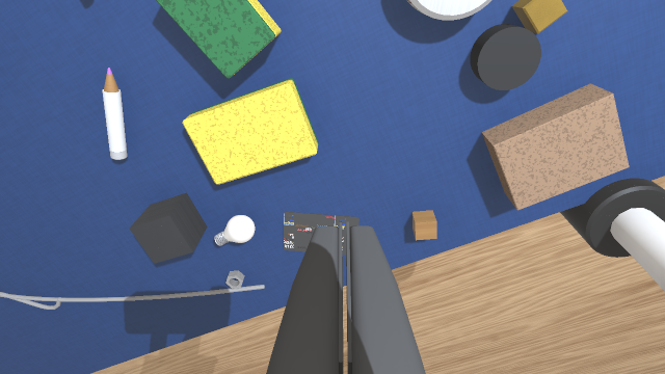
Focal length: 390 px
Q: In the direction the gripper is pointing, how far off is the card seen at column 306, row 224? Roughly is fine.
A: Around 227 mm forward.
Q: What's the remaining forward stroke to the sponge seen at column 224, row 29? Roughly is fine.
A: Around 255 mm to go.
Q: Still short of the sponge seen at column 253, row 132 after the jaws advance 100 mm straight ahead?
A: Yes
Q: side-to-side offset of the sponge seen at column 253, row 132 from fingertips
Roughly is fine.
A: From here, 82 mm to the left.
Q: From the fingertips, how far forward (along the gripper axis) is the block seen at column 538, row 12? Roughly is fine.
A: 264 mm.
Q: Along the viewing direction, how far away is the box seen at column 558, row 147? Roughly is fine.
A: Roughly 359 mm.
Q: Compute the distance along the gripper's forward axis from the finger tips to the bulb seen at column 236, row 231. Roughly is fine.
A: The bulb seen at column 236, row 231: 203 mm.
